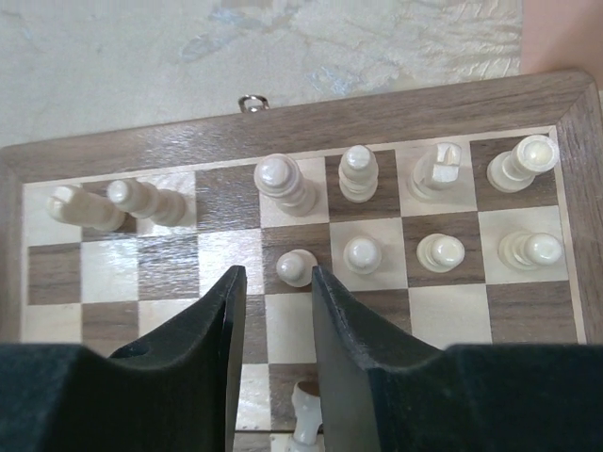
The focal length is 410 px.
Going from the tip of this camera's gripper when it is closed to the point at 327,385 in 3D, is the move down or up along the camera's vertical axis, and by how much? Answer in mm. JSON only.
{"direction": "down", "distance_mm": 21}

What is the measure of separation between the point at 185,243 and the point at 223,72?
0.099 metres

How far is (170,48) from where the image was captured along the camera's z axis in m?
0.229

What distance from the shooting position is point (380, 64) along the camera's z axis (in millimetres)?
210

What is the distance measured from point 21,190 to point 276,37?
157 millimetres

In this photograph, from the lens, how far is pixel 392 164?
0.179 meters

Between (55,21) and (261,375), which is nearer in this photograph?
(261,375)

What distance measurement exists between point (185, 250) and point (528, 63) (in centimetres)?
18.0

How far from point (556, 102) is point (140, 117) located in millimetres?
202

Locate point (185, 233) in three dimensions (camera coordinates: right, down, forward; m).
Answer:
(-0.055, 0.003, 0.189)

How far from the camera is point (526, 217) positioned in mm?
168

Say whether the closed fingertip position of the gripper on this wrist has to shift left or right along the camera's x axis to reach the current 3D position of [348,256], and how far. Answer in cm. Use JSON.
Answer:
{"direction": "right", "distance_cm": 2.6}

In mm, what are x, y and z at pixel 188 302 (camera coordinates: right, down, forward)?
(-52, 35, 185)

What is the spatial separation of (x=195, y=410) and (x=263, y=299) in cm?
11.7

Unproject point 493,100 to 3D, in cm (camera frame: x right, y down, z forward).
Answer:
(8.0, -5.3, 17.6)

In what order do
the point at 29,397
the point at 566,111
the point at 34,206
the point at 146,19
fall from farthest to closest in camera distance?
the point at 146,19 → the point at 34,206 → the point at 566,111 → the point at 29,397

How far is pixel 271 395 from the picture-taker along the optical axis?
17.5 centimetres

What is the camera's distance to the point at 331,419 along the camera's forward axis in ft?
0.298

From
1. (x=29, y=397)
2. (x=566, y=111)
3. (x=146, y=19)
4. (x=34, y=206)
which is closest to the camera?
(x=29, y=397)

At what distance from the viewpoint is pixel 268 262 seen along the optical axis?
182 millimetres

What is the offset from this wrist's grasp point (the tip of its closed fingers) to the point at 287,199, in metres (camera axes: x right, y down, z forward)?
(0.003, -0.028, 0.002)

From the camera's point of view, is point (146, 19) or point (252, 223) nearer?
point (252, 223)

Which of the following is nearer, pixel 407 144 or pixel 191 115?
pixel 407 144

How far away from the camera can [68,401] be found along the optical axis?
1.26 inches

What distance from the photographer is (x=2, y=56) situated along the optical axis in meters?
0.246

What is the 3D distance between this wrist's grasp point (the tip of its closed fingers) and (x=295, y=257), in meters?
0.011

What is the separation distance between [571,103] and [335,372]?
0.517ft
